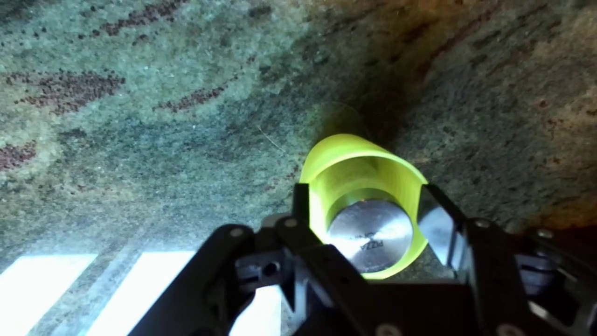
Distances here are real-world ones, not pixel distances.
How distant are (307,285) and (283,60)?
174mm

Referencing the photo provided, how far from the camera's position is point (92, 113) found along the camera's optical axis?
0.238m

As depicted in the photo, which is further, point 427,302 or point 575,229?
point 575,229

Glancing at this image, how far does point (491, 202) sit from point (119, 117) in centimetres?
28.7

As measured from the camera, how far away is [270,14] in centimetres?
22.1

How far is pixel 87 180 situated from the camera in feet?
0.834

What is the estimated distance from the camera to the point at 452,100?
0.244 meters

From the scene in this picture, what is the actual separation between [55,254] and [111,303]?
0.061 m

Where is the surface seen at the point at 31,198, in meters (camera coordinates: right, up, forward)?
(-0.203, -0.022, 0.257)

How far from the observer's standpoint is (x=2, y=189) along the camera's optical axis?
25.4 centimetres

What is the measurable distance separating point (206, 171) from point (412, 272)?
191 mm

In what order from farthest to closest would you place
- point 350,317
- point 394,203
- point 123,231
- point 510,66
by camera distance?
point 123,231 → point 510,66 → point 394,203 → point 350,317

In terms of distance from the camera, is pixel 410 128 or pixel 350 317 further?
pixel 410 128

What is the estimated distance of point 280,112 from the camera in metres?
0.243

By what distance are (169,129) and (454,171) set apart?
0.704 ft

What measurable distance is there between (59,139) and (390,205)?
23.1 cm

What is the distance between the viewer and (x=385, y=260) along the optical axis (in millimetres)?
177

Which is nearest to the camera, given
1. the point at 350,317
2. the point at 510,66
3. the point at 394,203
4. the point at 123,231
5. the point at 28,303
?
the point at 350,317

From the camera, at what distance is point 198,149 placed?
24.9 cm

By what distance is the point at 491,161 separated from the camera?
10.29 inches

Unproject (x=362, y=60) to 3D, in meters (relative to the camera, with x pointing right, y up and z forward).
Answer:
(0.042, 0.074, 0.233)

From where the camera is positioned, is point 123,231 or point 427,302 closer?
point 427,302

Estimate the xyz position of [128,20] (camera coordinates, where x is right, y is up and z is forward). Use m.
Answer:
(-0.110, 0.095, 0.219)
